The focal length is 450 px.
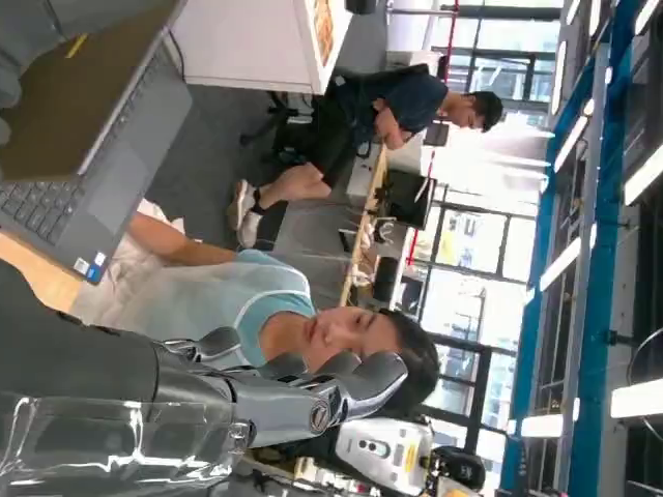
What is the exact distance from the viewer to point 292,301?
3.073ft

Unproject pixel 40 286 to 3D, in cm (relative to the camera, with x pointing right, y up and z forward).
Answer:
(-37.6, -4.9, 54.7)

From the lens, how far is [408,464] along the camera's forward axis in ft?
6.009

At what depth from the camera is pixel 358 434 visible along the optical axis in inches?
72.71

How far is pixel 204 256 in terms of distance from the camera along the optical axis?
103.3 centimetres

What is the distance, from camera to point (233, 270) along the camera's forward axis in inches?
38.36

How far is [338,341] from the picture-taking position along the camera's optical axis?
31.68 inches

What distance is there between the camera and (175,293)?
942mm

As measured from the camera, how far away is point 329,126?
8.427ft

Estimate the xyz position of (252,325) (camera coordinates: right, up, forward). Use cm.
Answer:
(-16.3, -15.7, 90.2)

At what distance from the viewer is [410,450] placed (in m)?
1.851
